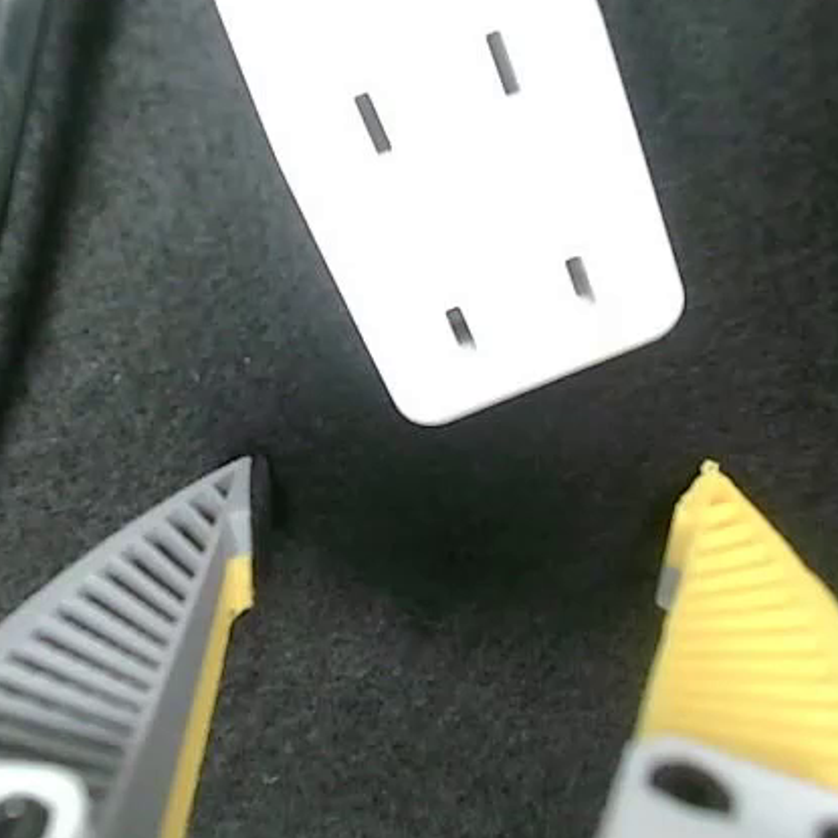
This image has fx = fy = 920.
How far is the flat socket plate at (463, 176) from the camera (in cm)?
7.9
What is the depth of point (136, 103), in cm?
9.8
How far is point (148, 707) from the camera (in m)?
0.084
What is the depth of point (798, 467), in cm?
11.6
